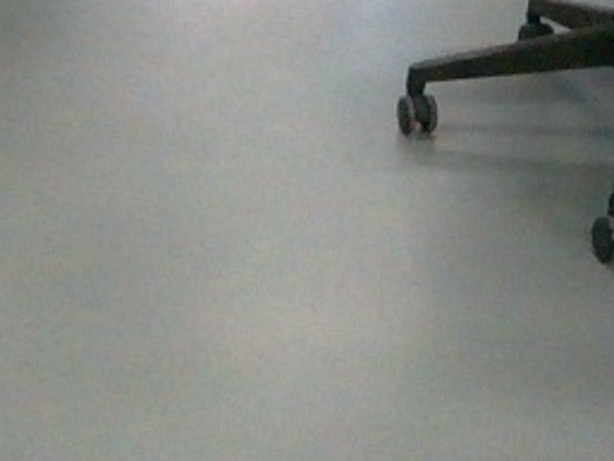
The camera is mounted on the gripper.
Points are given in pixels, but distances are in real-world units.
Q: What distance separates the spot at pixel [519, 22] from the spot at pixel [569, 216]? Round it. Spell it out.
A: sixty-seven centimetres
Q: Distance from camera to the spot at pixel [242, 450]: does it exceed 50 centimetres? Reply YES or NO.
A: YES
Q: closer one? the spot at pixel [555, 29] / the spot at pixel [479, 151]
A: the spot at pixel [479, 151]
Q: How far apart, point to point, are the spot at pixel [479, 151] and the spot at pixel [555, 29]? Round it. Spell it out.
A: forty-three centimetres
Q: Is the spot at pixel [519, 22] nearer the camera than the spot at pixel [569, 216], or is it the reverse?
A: the spot at pixel [569, 216]
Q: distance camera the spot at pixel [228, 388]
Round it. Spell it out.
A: ninety-four centimetres
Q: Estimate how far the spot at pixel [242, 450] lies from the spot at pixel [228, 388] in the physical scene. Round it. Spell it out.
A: eight centimetres
